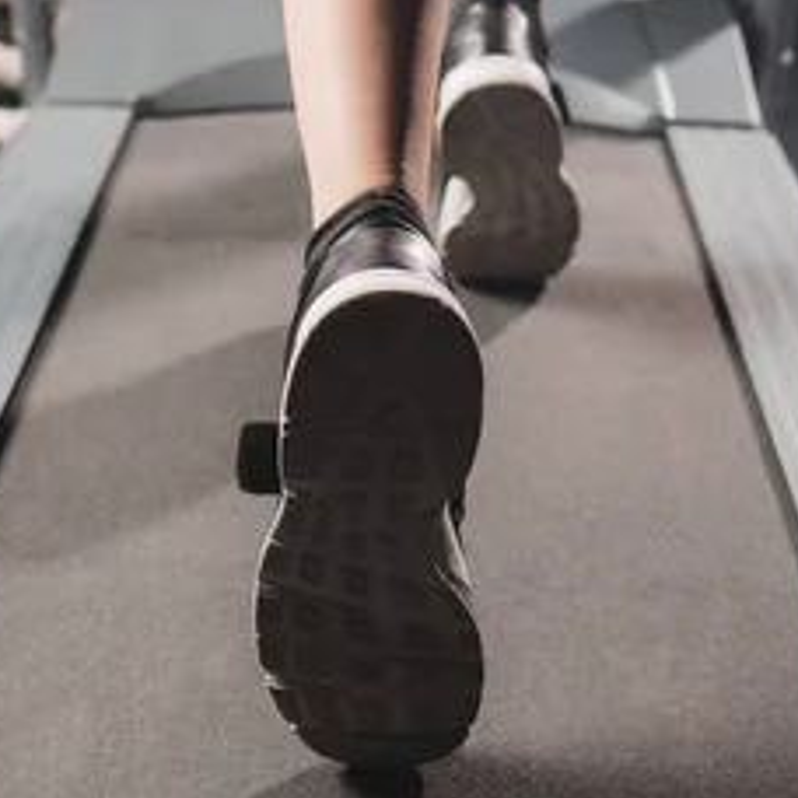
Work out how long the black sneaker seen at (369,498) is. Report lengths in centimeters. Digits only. 24.1
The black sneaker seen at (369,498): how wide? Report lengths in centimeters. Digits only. 9.2
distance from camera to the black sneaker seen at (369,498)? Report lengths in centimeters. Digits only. 121.3
